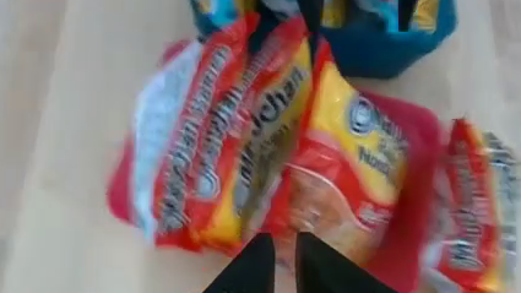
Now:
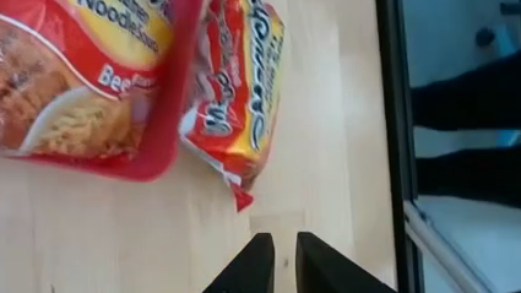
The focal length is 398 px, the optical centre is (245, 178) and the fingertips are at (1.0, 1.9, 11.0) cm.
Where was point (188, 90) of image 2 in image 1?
[425, 223]
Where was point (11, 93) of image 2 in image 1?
[307, 227]
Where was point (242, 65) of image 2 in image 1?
[489, 206]
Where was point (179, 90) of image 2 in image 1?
[414, 222]
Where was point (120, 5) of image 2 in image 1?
[383, 157]
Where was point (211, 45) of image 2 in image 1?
[451, 186]
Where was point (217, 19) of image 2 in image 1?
[455, 162]
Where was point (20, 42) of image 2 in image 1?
[319, 189]
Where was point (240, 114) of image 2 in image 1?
[490, 252]
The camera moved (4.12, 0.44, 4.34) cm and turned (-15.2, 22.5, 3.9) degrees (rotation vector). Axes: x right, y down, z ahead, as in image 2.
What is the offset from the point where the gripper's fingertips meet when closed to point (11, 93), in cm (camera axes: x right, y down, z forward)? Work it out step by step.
Match in image 1: (307, 227)
Lens distortion: small
Corrected for the turn = (307, 227) rotated by (15.2, -22.5, -3.9) degrees = (147, 120)
Shift in x = 147 - 11 = 136 px
Pixels from centre = 147 - 245 = -98 px
Depth = (focal length * move right - pixels from centre * move ahead) / shift = (398 * 4.12 - (-98) * 4.34) / 136 = (1639.76 - (-425.32)) / 136 = 2065.08 / 136 = 15.2 cm
Right of the camera = (x - centre x) * depth / focal length = (11 - 245) * 15.2 / 398 = -8.9 cm
Down from the camera = (y - centre y) * depth / focal length = (93 - 178) * 15.2 / 398 = -3.2 cm
From the fingertips = (right, down, depth) - fingertips = (-8.9, -3.2, 15.2) - (1.0, 1.9, 11.0) = (-9.9, -5.1, 4.2) cm
If I closed now, would that point be between the fingertips? no
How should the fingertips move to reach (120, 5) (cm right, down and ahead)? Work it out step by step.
Match in image 1: (383, 157)
Lens distortion: small
Corrected for the turn = (383, 157) rotated by (15.2, -22.5, -3.9) degrees = (218, 46)
Shift in x = 218 - 120 = 98 px
Pixels from centre = 218 - 245 = -27 px
Depth = (focal length * move right - pixels from centre * move ahead) / shift = (398 * 4.12 - (-27) * 4.34) / 98 = (1639.76 - (-117.18)) / 98 = 1756.94 / 98 = 17.9 cm
Right of the camera = (x - centre x) * depth / focal length = (120 - 245) * 17.9 / 398 = -5.6 cm
Down from the camera = (y - centre y) * depth / focal length = (5 - 178) * 17.9 / 398 = -7.8 cm
From the fingertips = (right, down, depth) - fingertips = (-5.6, -7.8, 17.9) - (1.0, 1.9, 11.0) = (-6.6, -9.7, 6.9) cm
If I closed now, would that point be between the fingertips? no
